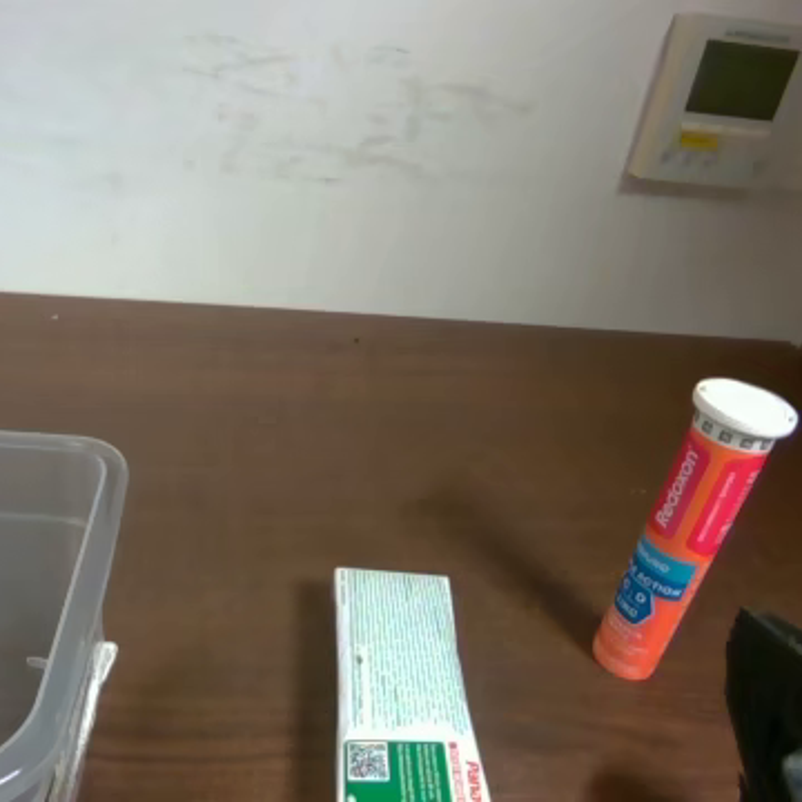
Q: Would the orange tube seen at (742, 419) remain out ahead of the end effector after it moves 0.2 metres forward? Write 1 for yes and 0 for no.
A: 0
Q: In gripper-forward terms, how far away is the printed label seen at (693, 457) from the tips? A rough figure will do. Tell me briefly.
A: 0.16 metres.
Q: Exercise: find the lateral displacement from the fingertips to the printed label seen at (693, 457). A rough figure will do. Tell me briefly.
A: I'd say 0.14 metres to the right.
Q: How far to the left or right of where the gripper is pointing is the orange tube? A rough figure will do. Tell me briefly.
A: Approximately 0.15 metres to the right.
